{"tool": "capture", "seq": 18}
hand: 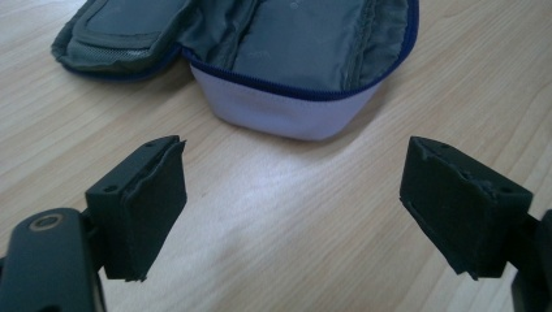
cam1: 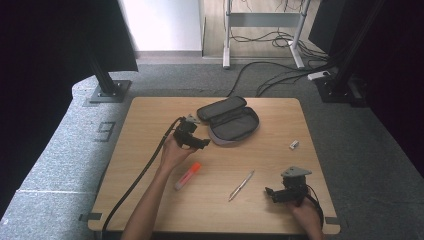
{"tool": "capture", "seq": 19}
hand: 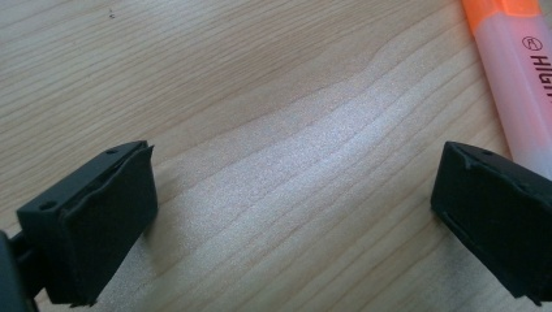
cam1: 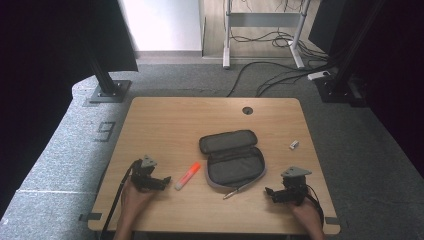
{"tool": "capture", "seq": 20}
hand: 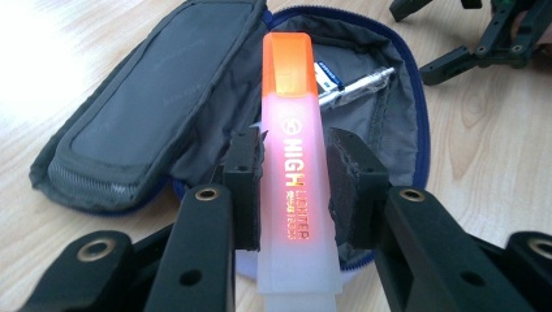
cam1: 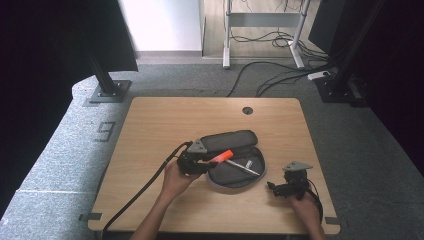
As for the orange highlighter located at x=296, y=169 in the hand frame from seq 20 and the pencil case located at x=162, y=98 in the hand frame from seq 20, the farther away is the pencil case.
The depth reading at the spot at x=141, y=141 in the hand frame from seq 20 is eighteen centimetres.
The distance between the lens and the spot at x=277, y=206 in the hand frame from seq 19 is ten centimetres.
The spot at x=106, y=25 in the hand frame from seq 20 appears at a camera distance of twenty-eight centimetres.
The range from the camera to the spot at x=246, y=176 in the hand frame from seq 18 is eighteen centimetres.
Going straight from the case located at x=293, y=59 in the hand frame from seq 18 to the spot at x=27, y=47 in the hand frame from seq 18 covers twenty centimetres.
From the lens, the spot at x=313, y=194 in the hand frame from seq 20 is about nine centimetres away.
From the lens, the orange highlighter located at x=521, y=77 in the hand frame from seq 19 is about ten centimetres away.
